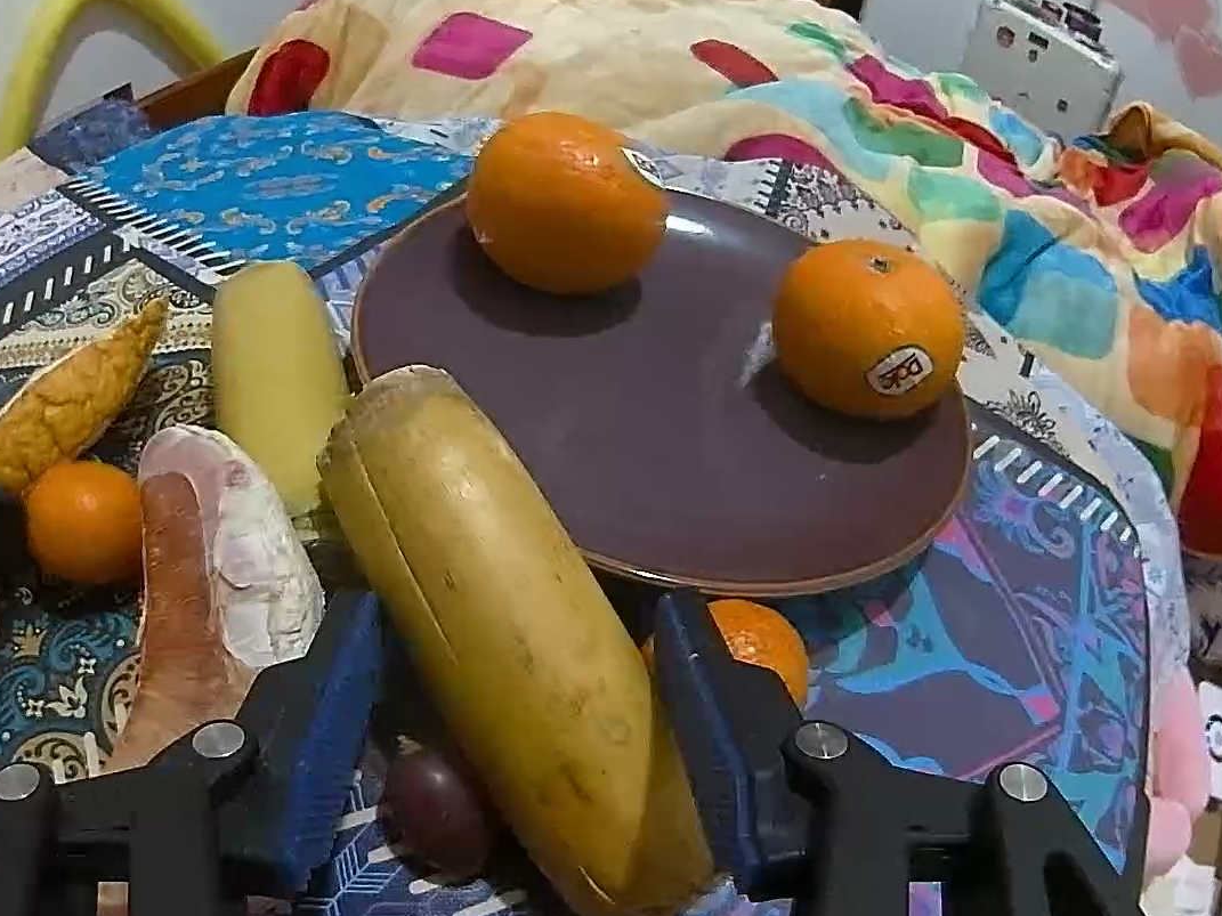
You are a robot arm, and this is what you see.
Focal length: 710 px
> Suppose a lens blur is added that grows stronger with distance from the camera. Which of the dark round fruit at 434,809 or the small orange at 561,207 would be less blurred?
the dark round fruit
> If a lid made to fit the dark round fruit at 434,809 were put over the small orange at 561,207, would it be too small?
yes
